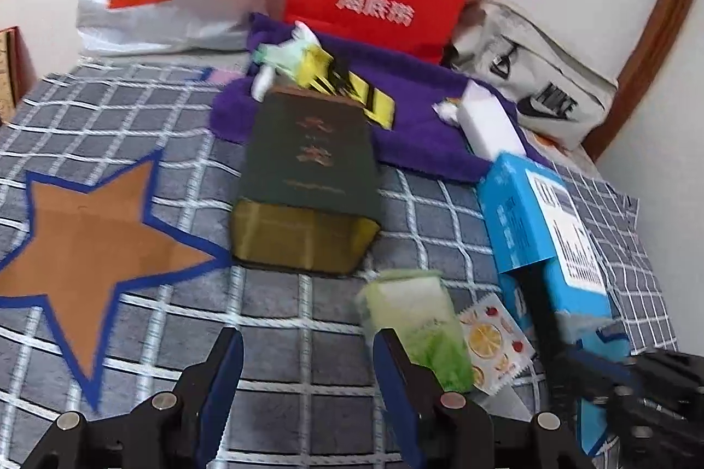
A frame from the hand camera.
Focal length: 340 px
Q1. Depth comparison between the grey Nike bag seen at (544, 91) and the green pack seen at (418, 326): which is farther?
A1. the grey Nike bag

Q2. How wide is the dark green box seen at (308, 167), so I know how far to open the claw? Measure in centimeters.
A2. 7.6 cm

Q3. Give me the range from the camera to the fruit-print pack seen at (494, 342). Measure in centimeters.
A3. 19.9 cm

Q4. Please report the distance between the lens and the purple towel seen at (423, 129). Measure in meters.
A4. 0.337 m

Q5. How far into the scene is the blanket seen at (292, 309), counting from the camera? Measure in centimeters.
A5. 19.7 cm

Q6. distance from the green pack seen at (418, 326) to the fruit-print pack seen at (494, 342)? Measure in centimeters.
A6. 7.4 cm

